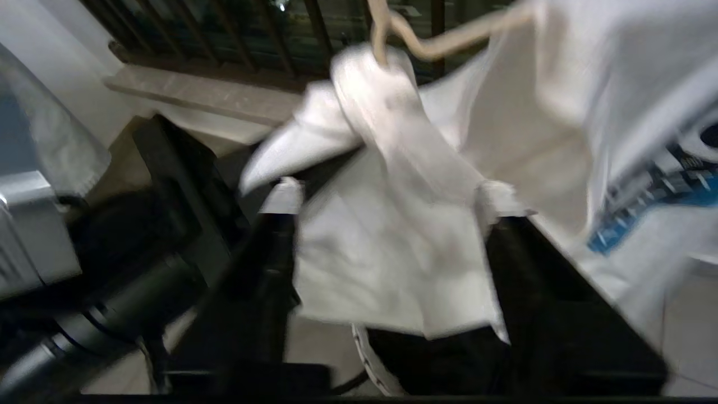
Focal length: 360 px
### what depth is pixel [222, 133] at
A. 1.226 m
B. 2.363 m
A. 1.226 m

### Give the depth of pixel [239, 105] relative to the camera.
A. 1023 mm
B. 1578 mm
A. 1023 mm

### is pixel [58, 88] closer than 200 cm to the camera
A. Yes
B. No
A. Yes

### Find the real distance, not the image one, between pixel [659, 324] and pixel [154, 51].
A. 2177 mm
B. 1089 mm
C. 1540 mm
C. 1540 mm

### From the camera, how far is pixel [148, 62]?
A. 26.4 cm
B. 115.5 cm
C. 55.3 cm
B. 115.5 cm

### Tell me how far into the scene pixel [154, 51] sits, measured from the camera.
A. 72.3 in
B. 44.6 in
B. 44.6 in

